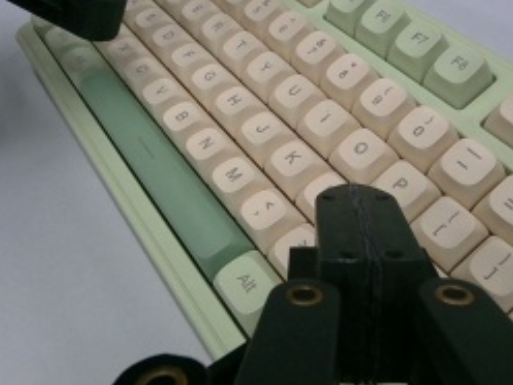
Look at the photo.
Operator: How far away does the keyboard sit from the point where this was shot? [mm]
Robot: 176 mm.
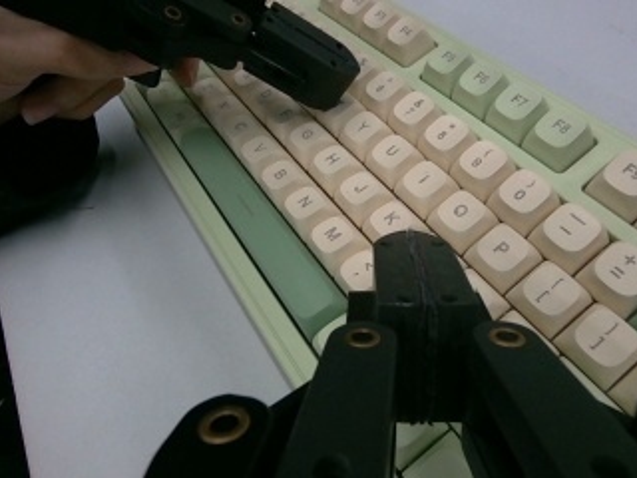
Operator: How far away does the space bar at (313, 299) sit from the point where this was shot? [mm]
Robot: 141 mm.
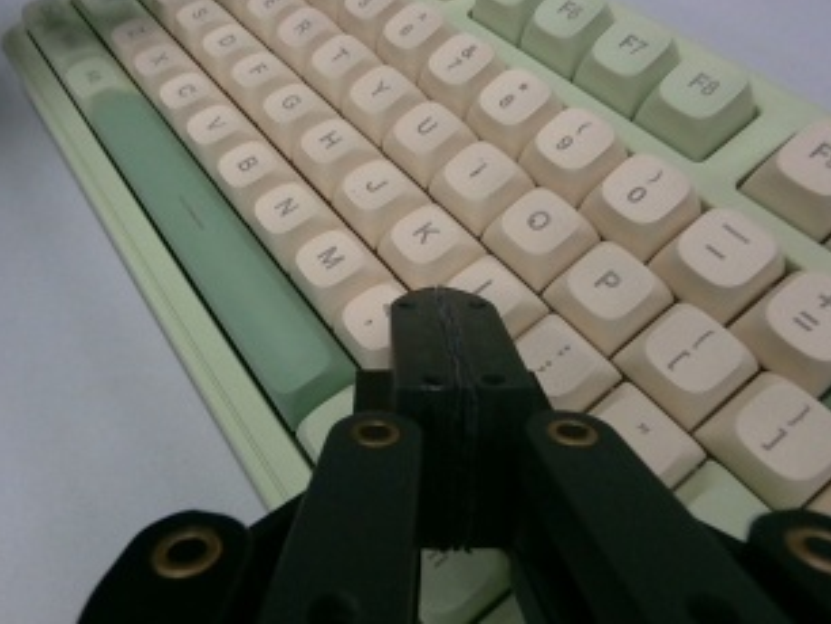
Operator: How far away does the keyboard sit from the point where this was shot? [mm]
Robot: 144 mm.
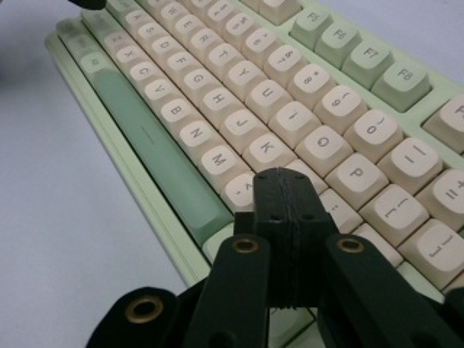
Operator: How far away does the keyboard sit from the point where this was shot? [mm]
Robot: 158 mm.
